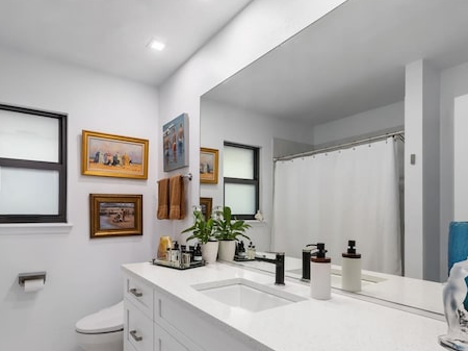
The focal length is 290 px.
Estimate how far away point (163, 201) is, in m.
2.447
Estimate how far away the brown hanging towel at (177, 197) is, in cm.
227.2
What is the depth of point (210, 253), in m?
1.882
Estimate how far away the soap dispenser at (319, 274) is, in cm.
111.6
